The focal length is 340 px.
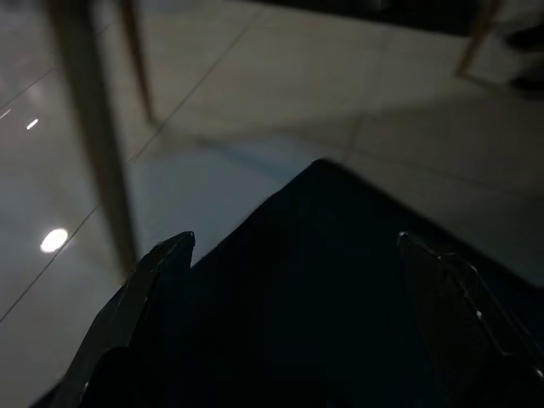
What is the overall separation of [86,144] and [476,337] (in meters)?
0.472

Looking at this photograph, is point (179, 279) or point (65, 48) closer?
point (179, 279)

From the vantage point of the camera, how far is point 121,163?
492 millimetres

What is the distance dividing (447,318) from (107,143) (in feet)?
1.514

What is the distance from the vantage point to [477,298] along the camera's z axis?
73 millimetres

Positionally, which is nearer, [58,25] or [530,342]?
[530,342]

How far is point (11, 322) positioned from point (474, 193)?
1247mm

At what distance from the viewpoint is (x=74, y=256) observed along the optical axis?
0.883 meters

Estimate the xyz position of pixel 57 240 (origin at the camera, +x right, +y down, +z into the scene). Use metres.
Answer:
(-0.596, 0.123, 0.910)

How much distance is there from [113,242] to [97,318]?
550mm

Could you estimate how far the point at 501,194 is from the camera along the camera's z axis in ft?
3.190

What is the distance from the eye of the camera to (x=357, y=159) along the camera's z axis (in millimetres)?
1051

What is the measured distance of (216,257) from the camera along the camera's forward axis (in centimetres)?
86.8

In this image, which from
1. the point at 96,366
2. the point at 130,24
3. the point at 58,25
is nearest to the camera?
the point at 96,366

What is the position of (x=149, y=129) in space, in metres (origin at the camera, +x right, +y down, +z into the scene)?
(-0.427, -0.223, 1.138)

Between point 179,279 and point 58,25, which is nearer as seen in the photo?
point 179,279

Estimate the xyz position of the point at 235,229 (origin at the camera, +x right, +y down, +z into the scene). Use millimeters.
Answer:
(-112, 90, 922)

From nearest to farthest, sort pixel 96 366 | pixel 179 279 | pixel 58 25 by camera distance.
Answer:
pixel 96 366
pixel 179 279
pixel 58 25

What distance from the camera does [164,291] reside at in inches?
3.16

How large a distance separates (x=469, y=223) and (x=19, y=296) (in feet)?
3.855

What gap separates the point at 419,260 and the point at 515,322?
1.18 inches

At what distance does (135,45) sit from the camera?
2.886 feet

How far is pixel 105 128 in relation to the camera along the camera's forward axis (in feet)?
1.423
